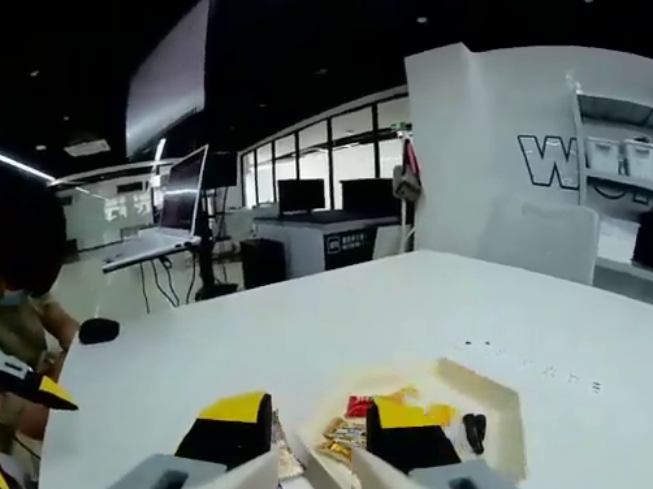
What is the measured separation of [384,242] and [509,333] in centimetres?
210.8

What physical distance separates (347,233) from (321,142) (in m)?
2.49

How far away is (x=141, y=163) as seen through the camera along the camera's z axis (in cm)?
477.3

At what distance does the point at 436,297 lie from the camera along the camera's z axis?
57.0 centimetres

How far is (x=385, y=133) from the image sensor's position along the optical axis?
3.35 m

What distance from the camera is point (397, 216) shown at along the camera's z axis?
103.61 inches

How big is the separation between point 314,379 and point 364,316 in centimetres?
20.1

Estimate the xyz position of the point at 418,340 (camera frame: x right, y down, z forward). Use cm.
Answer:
(14.5, 14.7, 39.4)

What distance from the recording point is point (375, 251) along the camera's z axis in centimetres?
241.4

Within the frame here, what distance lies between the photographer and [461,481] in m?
0.04

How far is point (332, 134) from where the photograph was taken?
4006 millimetres

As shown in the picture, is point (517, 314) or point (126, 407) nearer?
point (126, 407)

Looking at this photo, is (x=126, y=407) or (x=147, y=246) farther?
(x=147, y=246)

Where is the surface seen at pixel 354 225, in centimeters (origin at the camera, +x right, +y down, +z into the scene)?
(23.6, -16.0, 230.1)

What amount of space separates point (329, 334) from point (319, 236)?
176.1 cm

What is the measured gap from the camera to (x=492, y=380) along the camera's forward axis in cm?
22.7

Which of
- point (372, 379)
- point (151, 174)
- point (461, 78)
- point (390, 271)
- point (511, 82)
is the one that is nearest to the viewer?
point (372, 379)

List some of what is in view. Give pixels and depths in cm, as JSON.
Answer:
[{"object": "tray", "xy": [501, 397], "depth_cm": 20.8}]
